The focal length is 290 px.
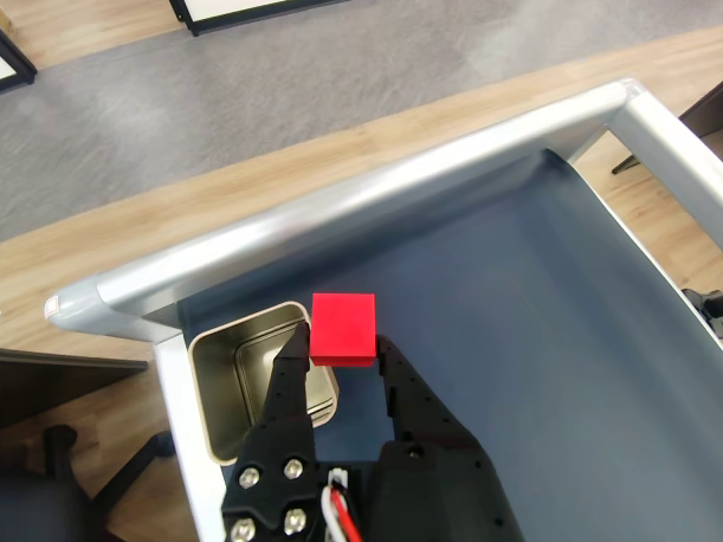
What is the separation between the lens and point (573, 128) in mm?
268

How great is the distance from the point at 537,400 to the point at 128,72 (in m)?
2.15

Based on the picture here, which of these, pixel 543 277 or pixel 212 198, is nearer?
pixel 543 277

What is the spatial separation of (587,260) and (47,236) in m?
1.74

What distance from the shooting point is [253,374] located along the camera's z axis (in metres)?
0.25

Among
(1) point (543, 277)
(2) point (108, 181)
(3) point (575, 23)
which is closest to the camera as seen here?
(1) point (543, 277)

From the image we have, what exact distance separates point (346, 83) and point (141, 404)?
65.99 inches

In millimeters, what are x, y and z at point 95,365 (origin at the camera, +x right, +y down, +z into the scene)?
(-760, 269, 805)

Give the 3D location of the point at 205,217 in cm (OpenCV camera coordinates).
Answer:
(-66.2, -22.7, 121.2)

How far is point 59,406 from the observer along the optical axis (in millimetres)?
966

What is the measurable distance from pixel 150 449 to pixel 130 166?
1163 millimetres

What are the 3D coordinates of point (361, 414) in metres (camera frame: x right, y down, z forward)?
(0.000, 0.124, 0.251)

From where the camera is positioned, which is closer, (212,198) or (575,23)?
(212,198)

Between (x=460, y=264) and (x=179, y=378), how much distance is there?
0.938ft

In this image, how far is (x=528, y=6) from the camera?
1.79m

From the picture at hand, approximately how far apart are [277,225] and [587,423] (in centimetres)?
31.0

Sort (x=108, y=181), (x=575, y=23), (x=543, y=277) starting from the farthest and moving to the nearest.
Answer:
(x=575, y=23), (x=108, y=181), (x=543, y=277)

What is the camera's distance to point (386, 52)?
1.59 m

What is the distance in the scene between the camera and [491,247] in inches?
12.25

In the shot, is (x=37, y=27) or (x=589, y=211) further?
(x=37, y=27)

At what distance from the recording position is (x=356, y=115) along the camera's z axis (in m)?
1.45

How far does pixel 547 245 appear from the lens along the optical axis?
31.4 cm

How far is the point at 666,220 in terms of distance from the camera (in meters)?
1.30
